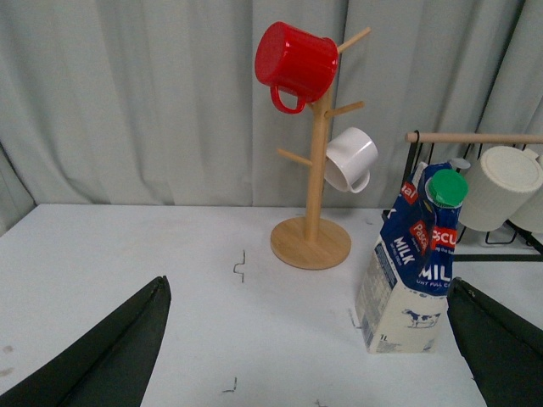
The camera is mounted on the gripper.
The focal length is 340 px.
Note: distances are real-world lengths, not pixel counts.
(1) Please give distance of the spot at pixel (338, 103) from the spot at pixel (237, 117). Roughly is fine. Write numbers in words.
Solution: one hundred fifty-one millimetres
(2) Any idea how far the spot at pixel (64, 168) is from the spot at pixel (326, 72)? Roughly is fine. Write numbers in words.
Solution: four hundred sixty-four millimetres
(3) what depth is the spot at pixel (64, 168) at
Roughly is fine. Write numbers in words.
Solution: five hundred sixty-eight millimetres
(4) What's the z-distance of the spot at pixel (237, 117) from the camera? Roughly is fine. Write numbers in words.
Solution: five hundred nine millimetres
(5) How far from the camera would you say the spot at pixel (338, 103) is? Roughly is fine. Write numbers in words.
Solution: four hundred ninety-two millimetres
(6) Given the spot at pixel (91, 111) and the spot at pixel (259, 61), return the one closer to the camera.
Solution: the spot at pixel (259, 61)
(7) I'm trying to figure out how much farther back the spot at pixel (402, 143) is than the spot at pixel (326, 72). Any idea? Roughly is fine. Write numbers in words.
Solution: one hundred eighty-four millimetres
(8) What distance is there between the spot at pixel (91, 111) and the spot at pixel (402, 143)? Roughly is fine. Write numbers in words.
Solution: four hundred eighty millimetres
